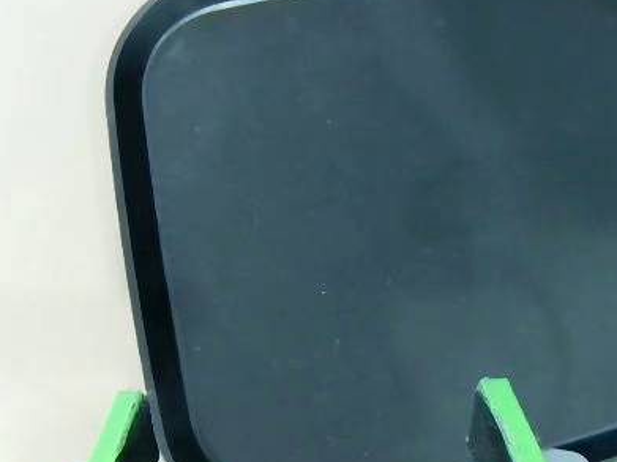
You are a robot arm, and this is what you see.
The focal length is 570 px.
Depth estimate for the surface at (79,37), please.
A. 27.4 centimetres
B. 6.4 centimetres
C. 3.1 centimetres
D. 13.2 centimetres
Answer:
A.
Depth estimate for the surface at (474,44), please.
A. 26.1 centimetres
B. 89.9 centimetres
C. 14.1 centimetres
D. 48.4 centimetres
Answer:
A.
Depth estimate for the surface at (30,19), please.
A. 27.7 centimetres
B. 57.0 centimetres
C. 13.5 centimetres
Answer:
A.
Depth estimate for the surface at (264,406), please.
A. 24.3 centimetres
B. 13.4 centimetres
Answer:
A.
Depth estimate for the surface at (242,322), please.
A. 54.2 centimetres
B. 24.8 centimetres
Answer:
B.
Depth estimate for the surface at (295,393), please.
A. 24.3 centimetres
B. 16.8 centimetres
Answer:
A.
